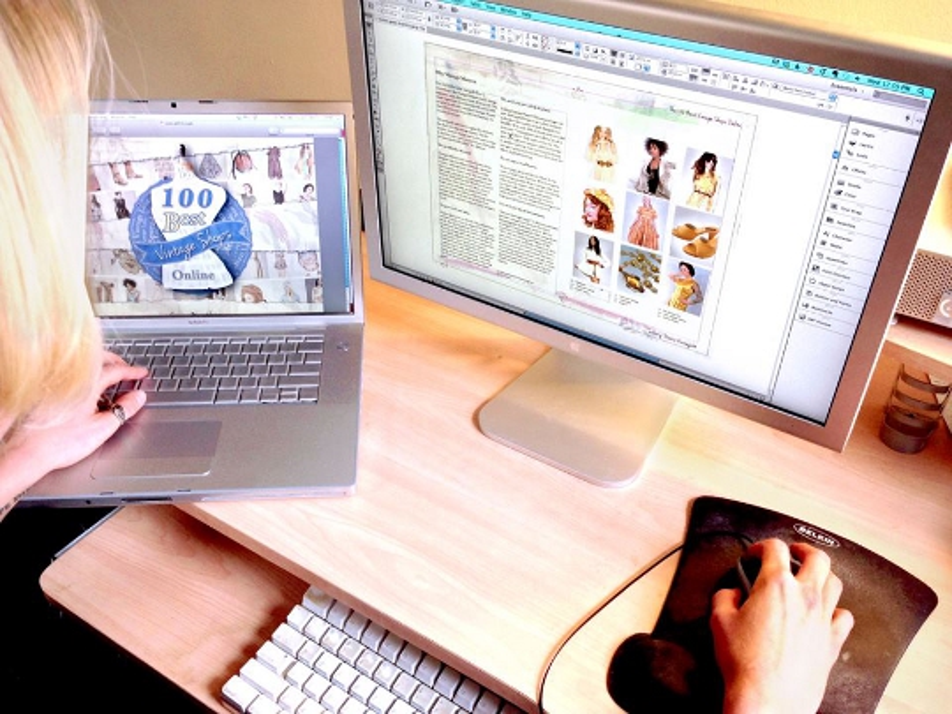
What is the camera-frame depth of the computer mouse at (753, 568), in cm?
68.6
